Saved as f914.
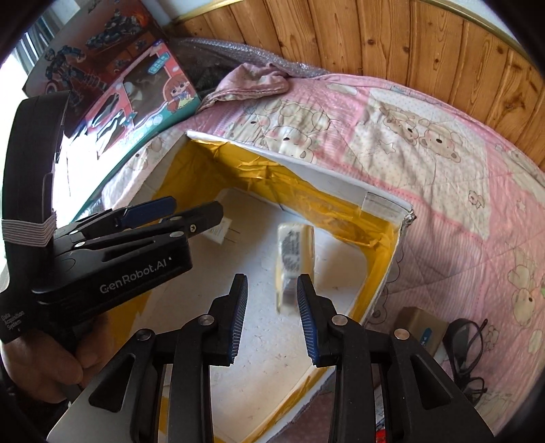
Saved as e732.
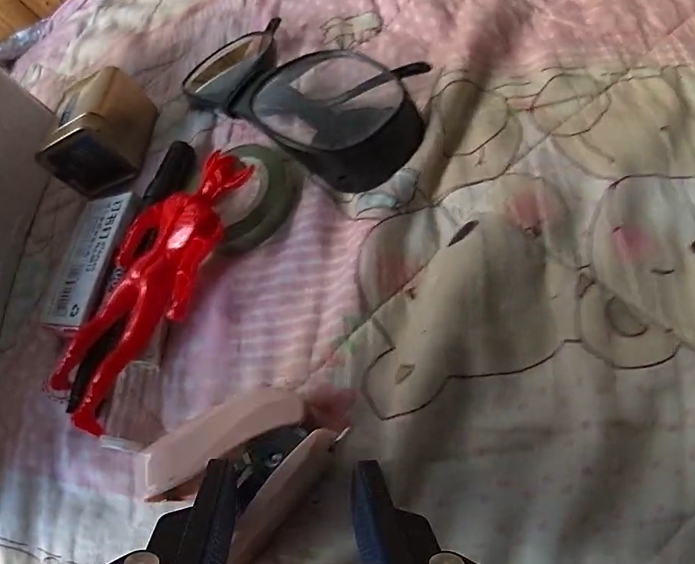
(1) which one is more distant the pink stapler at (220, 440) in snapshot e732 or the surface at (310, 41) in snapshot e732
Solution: The surface at (310, 41) in snapshot e732
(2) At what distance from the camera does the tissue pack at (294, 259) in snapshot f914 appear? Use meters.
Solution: 0.163 m
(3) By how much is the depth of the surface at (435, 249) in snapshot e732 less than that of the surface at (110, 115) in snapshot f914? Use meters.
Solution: 0.223 m
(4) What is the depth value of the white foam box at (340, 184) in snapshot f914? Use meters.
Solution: 0.136 m
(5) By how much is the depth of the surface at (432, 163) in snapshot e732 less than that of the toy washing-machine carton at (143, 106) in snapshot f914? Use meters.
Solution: 0.188 m
